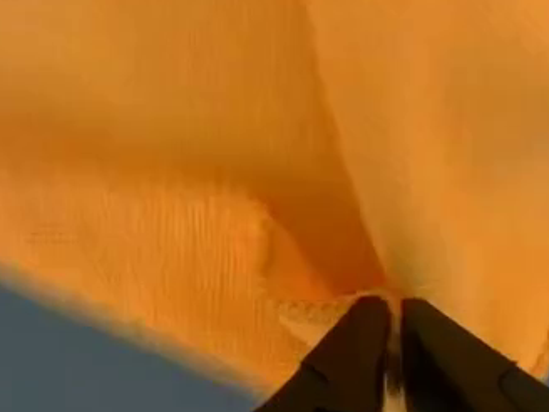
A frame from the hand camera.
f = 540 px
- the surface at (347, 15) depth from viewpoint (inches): 4
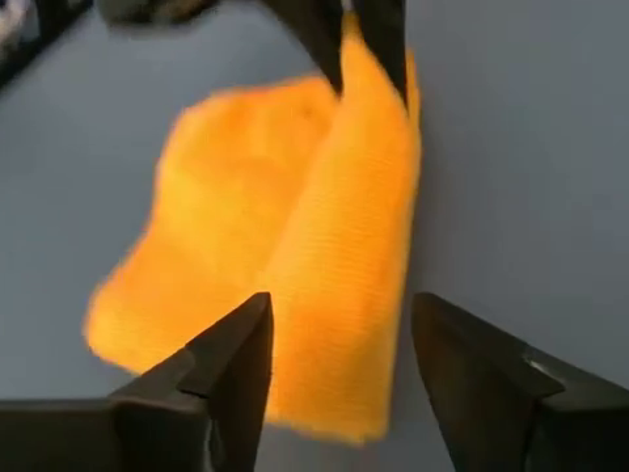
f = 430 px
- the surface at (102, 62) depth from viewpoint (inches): 13
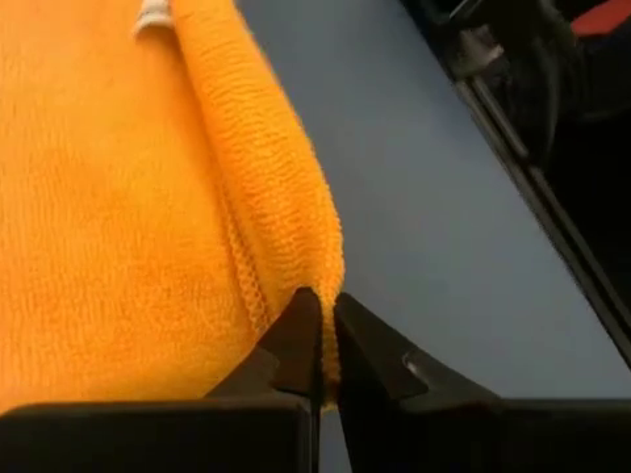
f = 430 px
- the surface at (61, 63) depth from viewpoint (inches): 4
